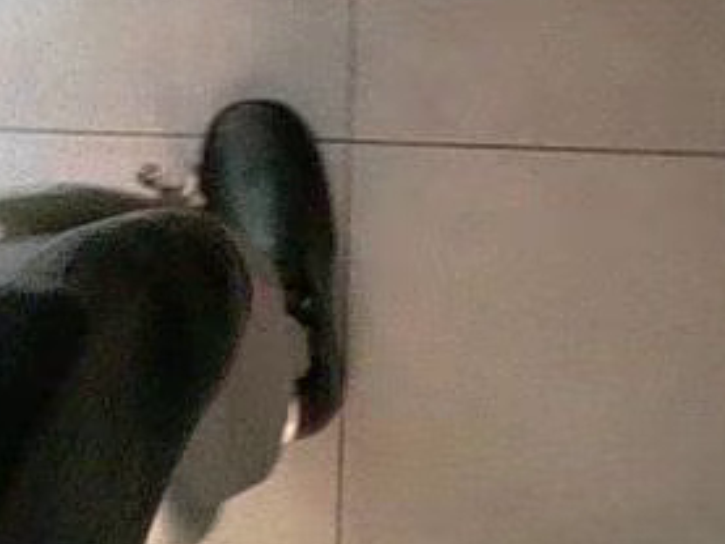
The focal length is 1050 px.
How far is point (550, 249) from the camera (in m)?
0.627
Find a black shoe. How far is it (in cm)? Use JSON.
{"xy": [260, 163], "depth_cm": 59.4}
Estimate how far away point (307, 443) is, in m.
0.630
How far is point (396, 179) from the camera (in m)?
0.619
